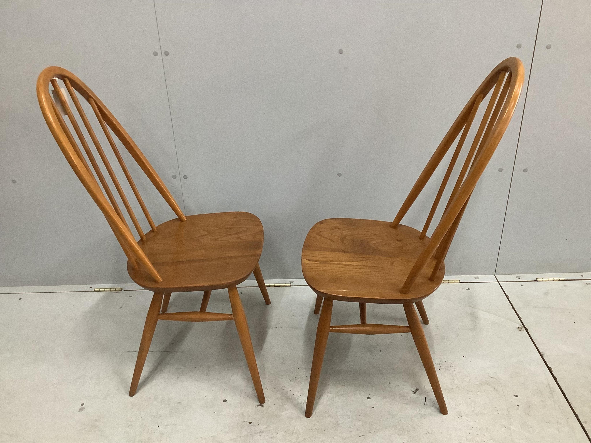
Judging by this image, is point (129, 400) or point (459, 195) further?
point (129, 400)

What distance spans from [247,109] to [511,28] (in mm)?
816

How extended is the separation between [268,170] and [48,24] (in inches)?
30.8

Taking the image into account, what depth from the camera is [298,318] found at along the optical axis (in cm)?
129

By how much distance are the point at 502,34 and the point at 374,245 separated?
73 cm

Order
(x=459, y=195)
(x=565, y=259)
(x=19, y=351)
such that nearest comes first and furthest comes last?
(x=459, y=195) < (x=19, y=351) < (x=565, y=259)

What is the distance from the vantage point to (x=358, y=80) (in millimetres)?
1140

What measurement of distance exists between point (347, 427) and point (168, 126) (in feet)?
3.40

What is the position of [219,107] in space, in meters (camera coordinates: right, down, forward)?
(-0.24, -0.37, 1.18)

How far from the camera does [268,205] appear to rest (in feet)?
4.35

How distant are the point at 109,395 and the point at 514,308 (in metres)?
1.33

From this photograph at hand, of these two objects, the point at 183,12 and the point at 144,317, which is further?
the point at 144,317

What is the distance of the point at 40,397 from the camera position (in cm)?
105

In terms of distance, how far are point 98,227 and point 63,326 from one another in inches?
14.5

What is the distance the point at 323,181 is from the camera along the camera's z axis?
1.28 m

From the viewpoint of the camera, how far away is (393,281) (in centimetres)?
87

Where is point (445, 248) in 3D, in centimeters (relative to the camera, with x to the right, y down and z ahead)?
(35, 6, 86)

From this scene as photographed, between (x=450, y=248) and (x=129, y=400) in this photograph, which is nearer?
(x=129, y=400)

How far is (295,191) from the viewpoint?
4.28 feet

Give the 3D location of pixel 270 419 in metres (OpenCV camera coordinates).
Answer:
(-0.06, 0.52, 0.97)

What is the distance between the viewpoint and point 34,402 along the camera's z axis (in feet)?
3.39

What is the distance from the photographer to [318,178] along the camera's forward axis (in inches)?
50.3

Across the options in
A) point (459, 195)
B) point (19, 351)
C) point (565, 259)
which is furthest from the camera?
point (565, 259)
